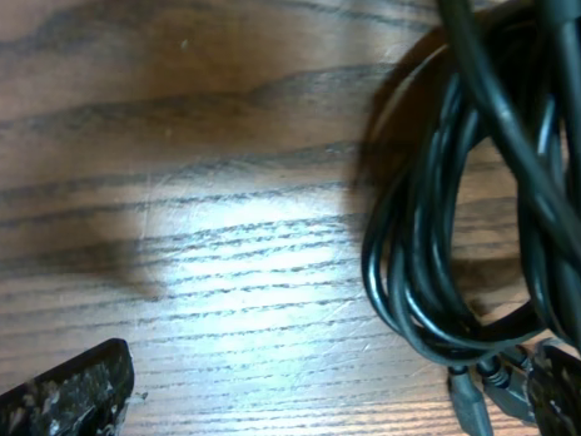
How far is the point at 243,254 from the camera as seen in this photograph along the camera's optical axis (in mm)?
112

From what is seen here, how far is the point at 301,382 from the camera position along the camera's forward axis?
135mm

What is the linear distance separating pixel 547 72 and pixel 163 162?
86mm

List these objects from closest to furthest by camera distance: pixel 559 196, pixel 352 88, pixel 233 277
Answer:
pixel 559 196, pixel 352 88, pixel 233 277

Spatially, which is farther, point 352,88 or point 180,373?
point 180,373

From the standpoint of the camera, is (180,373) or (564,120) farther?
(180,373)

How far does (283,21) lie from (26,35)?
51mm

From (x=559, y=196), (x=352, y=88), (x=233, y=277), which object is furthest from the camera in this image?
(x=233, y=277)

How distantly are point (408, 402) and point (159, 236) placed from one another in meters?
0.105

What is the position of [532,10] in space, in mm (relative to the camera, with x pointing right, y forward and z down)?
(52, 81, -44)

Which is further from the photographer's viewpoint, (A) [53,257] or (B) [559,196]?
(A) [53,257]

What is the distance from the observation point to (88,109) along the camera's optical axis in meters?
0.094

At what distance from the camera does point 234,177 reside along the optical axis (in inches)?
4.03

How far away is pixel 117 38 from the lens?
88 mm

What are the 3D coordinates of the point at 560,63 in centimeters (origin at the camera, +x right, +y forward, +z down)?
(5.0, 7.0, -2.9)

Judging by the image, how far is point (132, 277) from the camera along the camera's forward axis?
0.113 meters

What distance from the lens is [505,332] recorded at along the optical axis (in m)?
0.106

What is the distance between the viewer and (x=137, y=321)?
4.69 inches

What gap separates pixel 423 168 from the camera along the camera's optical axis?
8.9cm

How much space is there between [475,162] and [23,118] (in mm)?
108

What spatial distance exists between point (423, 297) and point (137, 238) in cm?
7.4

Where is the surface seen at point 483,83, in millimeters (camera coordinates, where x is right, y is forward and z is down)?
(36, 72, -25)

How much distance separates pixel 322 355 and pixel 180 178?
0.071 metres
